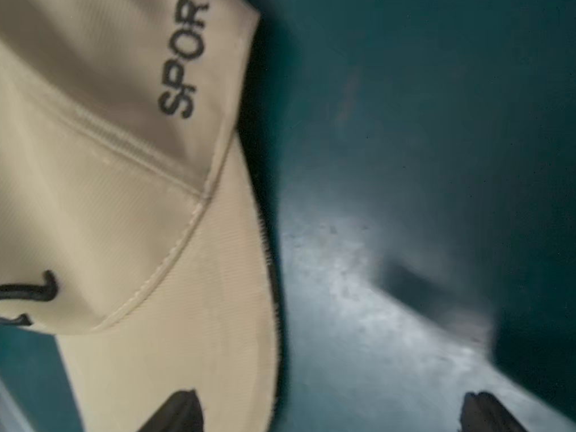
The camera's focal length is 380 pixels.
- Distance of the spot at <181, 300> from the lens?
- 15.4 centimeters
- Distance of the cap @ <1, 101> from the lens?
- 12.6 centimeters
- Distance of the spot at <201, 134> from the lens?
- 12.8 centimeters
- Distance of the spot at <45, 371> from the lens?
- 28.1 centimeters
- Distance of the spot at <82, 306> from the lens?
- 16.6 centimeters
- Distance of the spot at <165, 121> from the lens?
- 12.5 centimeters
